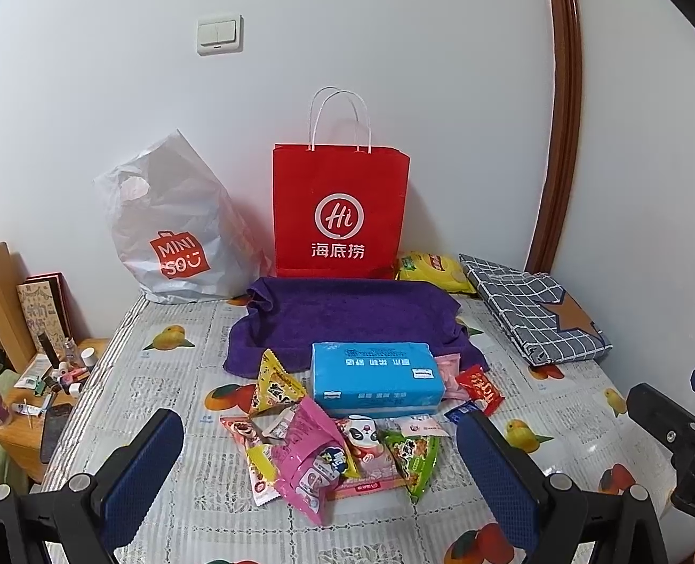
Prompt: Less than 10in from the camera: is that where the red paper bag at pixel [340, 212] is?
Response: No

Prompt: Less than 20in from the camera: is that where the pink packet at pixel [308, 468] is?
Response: Yes

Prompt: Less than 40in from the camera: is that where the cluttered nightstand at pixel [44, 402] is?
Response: Yes

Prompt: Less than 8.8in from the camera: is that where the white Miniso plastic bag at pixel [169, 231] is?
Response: No

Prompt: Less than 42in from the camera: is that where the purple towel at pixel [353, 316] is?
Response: Yes

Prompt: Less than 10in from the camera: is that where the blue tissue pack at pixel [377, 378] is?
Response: No

